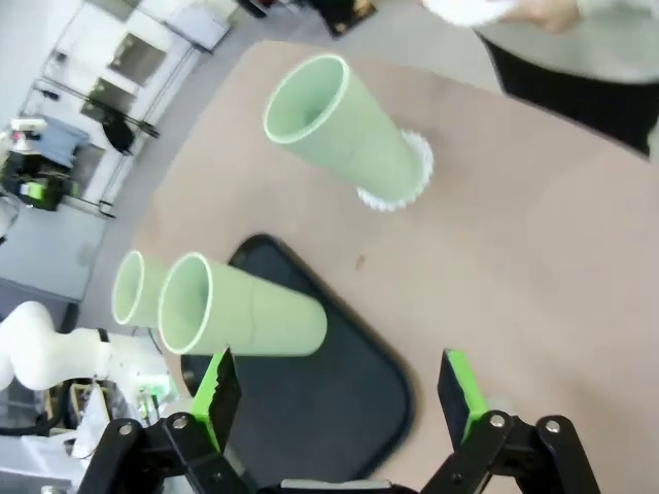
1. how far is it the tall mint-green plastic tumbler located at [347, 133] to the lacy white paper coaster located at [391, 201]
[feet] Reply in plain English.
Taking depth into account, the tall mint-green plastic tumbler located at [347, 133] and the lacy white paper coaster located at [391, 201] are 0.4 feet apart.
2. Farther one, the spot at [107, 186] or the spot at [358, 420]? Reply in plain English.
Measured from the camera, the farther of the spot at [107, 186] and the spot at [358, 420] is the spot at [107, 186].
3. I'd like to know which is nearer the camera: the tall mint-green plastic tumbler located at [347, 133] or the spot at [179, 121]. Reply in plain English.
Between the tall mint-green plastic tumbler located at [347, 133] and the spot at [179, 121], the lens is nearest to the tall mint-green plastic tumbler located at [347, 133].
